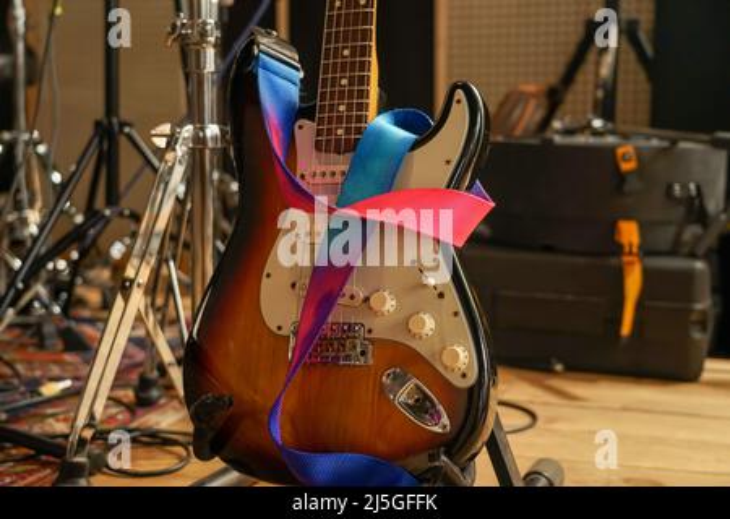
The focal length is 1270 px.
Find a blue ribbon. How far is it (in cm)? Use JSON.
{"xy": [357, 187], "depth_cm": 129.7}
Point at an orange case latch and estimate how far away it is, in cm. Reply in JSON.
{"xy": [630, 273], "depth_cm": 217.2}
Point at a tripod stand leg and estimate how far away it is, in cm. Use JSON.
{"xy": [125, 308], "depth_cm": 151.4}
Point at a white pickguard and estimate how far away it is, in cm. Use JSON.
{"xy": [380, 279], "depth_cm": 129.5}
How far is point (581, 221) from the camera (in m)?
2.25
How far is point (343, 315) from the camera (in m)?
1.31
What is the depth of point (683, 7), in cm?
281.5
